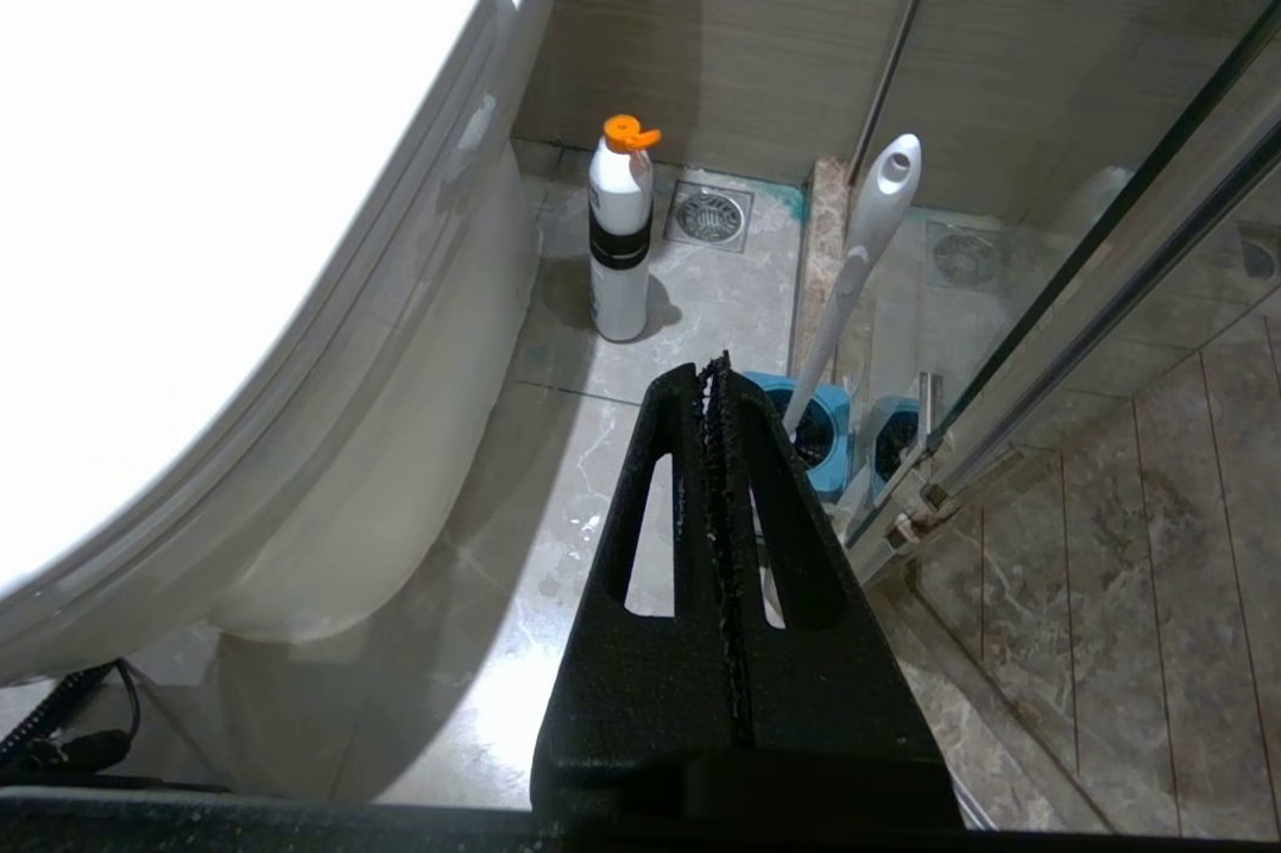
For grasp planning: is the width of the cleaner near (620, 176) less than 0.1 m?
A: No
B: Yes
B
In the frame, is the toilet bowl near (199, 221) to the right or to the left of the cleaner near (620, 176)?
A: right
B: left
B
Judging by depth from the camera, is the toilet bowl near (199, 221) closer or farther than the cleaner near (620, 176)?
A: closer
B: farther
A
